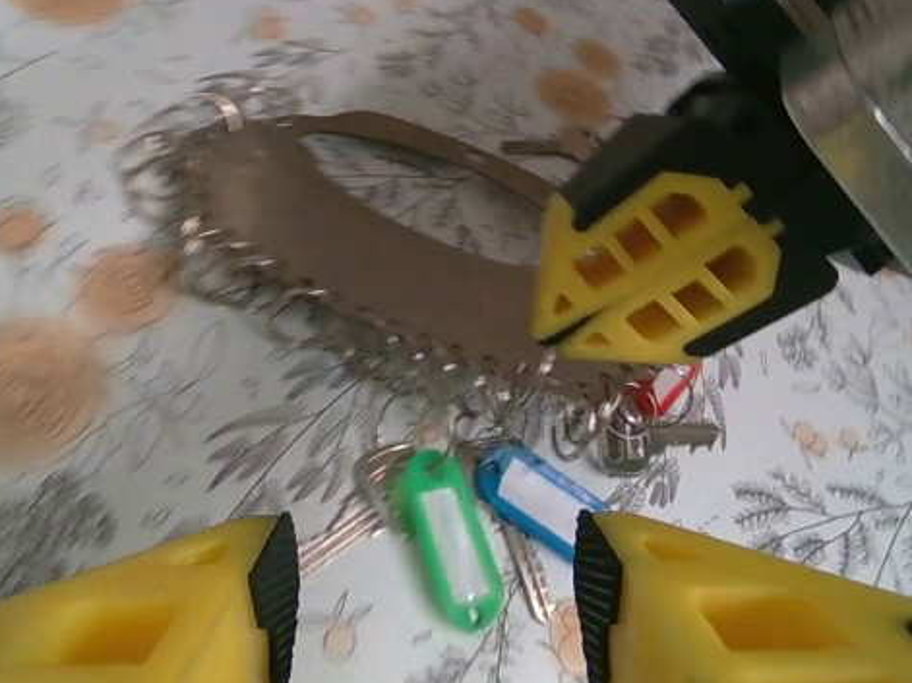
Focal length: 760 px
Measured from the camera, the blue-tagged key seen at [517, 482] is 220 millimetres away.
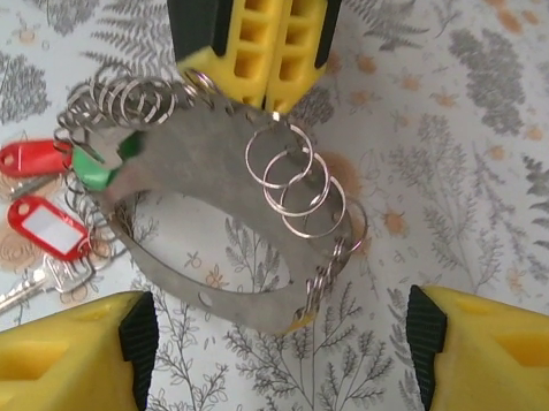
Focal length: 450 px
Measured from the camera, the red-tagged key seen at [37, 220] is 245 millimetres away.
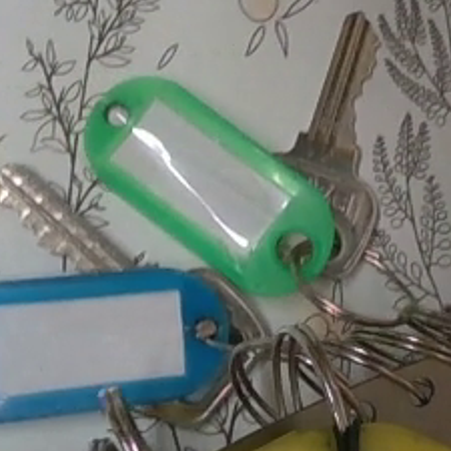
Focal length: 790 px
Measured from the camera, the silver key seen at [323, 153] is 149 millimetres away.
